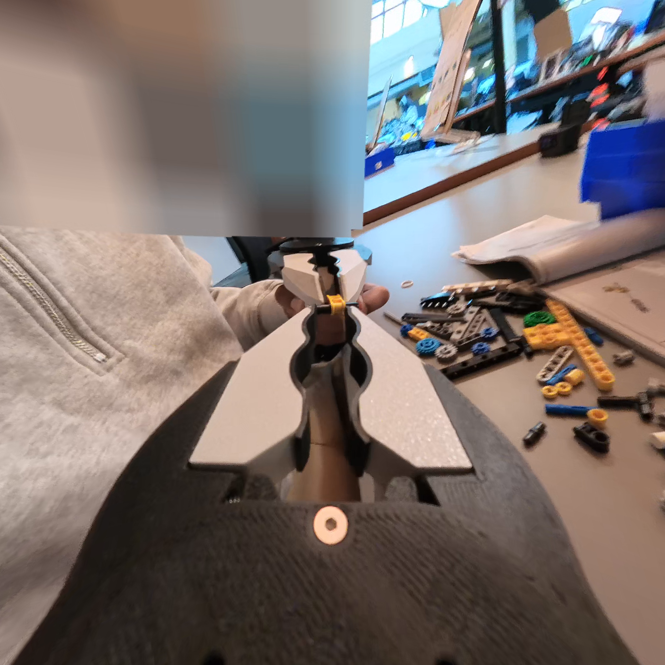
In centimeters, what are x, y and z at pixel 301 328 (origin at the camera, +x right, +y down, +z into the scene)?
(-1.2, -0.2, 11.2)

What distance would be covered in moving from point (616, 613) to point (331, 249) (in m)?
0.257

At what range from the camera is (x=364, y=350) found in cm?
10.1

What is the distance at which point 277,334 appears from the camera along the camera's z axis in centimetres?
10.9

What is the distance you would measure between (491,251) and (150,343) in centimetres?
39.6

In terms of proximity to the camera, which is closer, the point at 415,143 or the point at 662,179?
the point at 662,179

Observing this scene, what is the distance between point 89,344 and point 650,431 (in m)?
0.330

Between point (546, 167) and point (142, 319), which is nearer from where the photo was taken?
point (142, 319)

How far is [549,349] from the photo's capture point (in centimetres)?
20.9

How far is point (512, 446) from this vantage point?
68mm

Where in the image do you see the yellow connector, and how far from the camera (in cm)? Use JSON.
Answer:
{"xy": [336, 304], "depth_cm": 15.5}

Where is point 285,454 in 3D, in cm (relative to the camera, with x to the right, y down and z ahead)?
(-1.2, 3.0, 6.9)

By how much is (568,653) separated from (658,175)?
37.4 cm

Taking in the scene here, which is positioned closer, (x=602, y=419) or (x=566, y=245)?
(x=602, y=419)

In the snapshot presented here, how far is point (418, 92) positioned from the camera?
487.4cm

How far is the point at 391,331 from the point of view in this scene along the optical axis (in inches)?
12.08

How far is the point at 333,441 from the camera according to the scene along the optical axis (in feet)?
0.735

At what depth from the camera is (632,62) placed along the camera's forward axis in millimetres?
1565
